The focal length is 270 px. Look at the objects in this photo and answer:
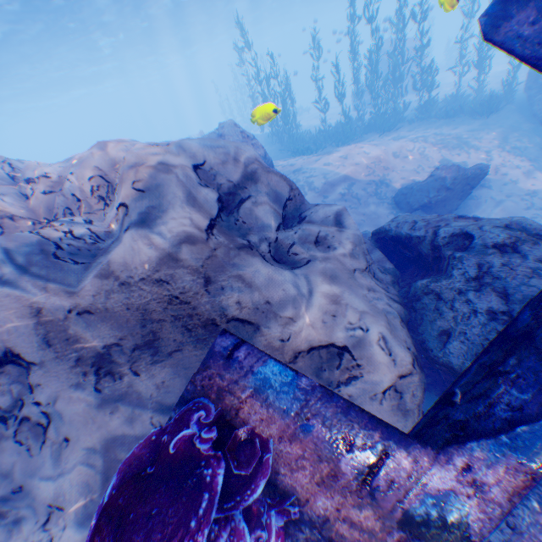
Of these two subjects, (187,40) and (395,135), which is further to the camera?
(187,40)

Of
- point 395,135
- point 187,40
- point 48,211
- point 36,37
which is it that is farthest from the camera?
point 187,40

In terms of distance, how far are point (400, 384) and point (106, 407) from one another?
11.6ft

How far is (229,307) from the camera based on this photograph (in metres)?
3.44

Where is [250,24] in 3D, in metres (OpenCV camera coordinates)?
(-3.22, -38.26, 42.00)

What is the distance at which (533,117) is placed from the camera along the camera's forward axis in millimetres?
12688

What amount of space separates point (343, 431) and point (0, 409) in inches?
153

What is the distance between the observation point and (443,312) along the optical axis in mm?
3844

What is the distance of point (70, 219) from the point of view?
4223 millimetres

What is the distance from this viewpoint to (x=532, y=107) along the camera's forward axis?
42.2ft

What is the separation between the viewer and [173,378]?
148 inches

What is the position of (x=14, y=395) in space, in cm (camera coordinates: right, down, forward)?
(-300, 146, 317)

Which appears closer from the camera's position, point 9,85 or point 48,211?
point 48,211

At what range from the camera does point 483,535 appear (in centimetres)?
170

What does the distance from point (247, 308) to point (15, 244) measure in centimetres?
293

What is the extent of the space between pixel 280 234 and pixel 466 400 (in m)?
2.97

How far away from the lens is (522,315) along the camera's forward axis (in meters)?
2.52

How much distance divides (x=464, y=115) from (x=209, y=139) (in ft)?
55.8

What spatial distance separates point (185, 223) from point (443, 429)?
3429 millimetres

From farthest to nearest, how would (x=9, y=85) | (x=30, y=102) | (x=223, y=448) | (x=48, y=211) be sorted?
(x=30, y=102)
(x=9, y=85)
(x=48, y=211)
(x=223, y=448)

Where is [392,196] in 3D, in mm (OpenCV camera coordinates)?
(4779, -2947, 10656)

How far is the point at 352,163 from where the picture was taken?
38.6 feet

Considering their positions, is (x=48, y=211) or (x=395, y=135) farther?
(x=395, y=135)
